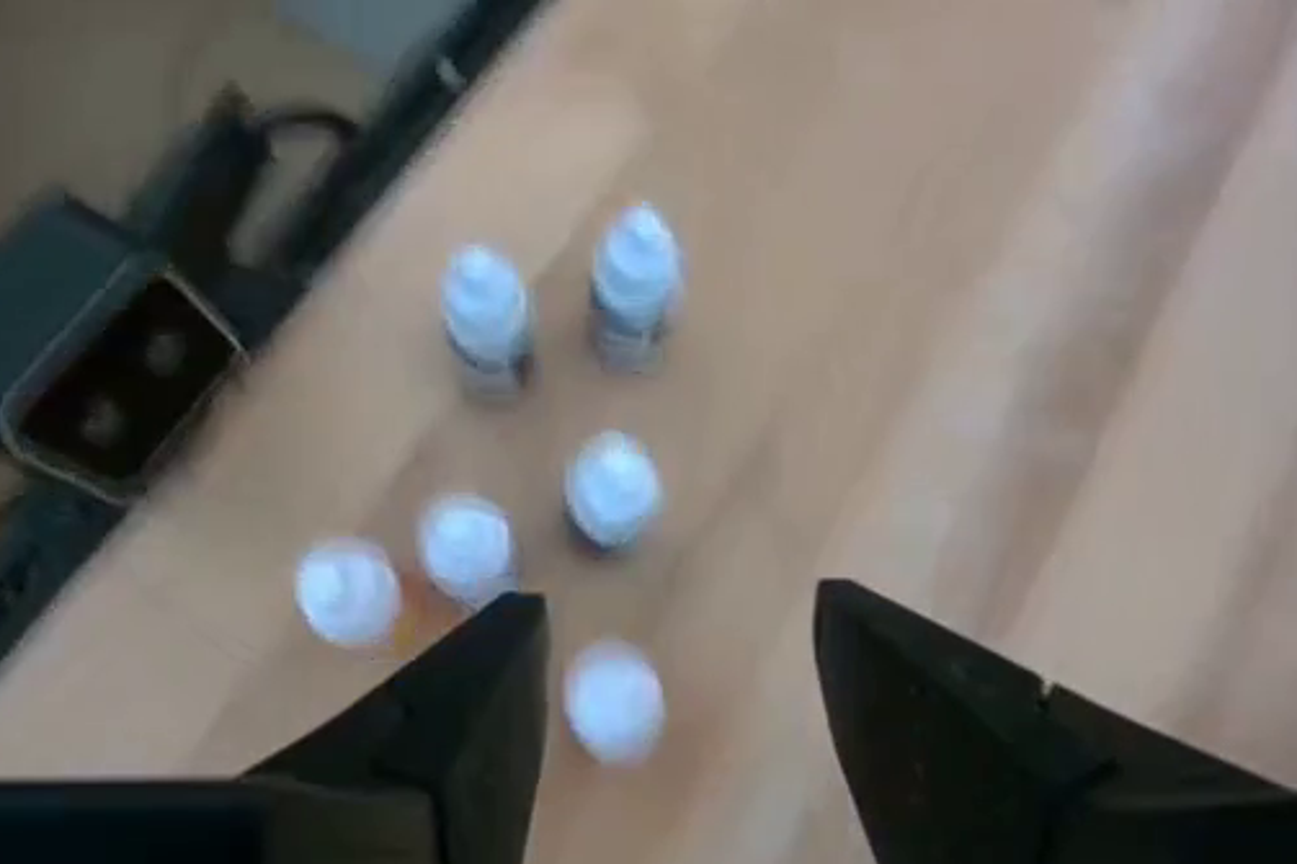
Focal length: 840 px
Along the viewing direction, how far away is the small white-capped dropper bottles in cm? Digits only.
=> 15.3
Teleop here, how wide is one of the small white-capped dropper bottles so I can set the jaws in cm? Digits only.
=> 1.8
